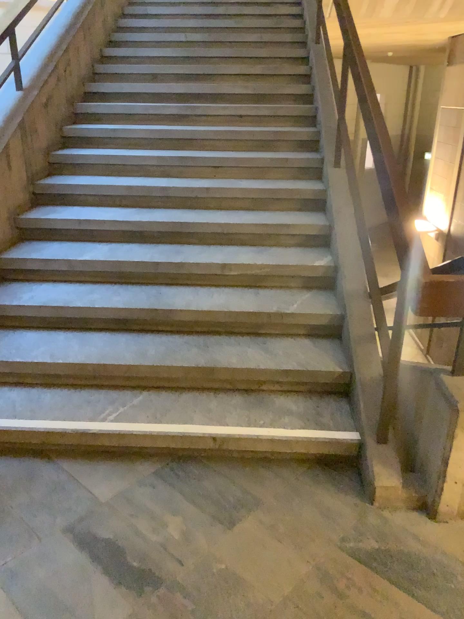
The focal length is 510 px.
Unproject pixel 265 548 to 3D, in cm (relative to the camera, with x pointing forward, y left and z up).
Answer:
(179, -12, -86)

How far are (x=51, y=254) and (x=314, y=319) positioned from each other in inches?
64.0

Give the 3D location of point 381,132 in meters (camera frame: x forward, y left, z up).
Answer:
(2.20, -0.65, 0.73)

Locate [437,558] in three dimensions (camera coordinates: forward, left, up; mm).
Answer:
(1761, -709, -878)

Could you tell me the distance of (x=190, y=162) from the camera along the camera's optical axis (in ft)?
12.2

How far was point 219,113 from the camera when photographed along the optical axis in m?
4.19

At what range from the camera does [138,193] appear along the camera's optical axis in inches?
134

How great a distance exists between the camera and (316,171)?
11.8 feet

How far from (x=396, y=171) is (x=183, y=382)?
1333 mm

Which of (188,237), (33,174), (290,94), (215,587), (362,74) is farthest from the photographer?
(290,94)

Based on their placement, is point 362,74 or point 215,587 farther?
point 362,74

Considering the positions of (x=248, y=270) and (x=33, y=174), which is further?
(x=33, y=174)

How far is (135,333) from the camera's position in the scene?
267 centimetres

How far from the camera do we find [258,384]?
97.0 inches

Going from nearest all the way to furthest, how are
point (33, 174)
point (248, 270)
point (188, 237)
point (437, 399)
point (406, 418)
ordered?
point (437, 399)
point (406, 418)
point (248, 270)
point (188, 237)
point (33, 174)

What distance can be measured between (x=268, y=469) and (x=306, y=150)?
2.51 meters

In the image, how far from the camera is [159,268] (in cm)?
295

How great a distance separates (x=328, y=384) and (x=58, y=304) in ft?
4.91

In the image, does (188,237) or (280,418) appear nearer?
(280,418)

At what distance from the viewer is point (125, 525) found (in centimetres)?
188

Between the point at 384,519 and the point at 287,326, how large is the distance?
1.05m

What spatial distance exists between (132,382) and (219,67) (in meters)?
3.24

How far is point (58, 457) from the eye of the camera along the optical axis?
2.23 meters
